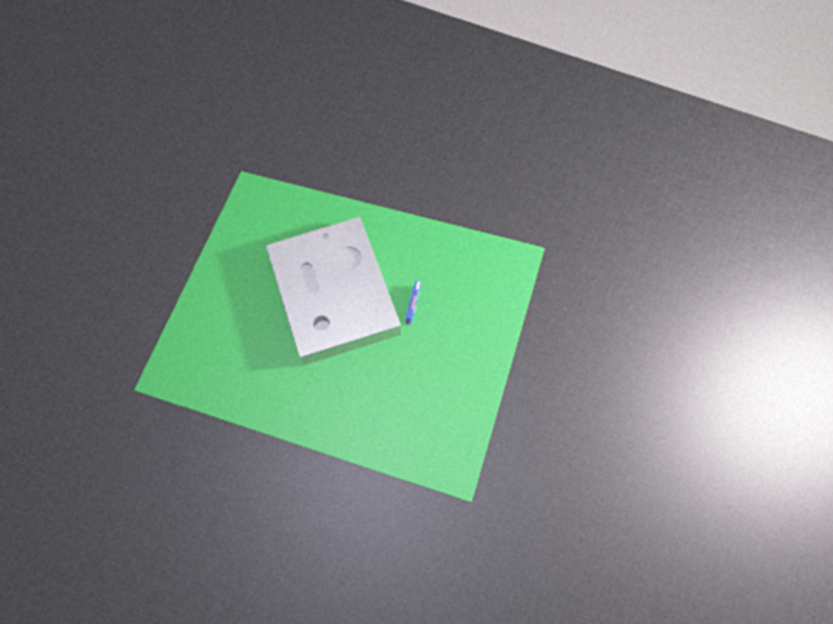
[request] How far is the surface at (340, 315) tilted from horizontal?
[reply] 0 deg
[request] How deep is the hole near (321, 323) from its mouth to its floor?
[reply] 0.6 inches
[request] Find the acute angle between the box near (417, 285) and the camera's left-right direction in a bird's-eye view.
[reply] 77 deg
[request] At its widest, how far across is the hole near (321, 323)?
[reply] 0.8 inches
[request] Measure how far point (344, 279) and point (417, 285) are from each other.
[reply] 3.3 inches
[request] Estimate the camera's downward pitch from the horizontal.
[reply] 65 deg
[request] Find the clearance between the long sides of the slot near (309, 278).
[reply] 0.6 inches
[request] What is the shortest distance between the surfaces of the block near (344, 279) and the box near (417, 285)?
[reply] 0.4 inches
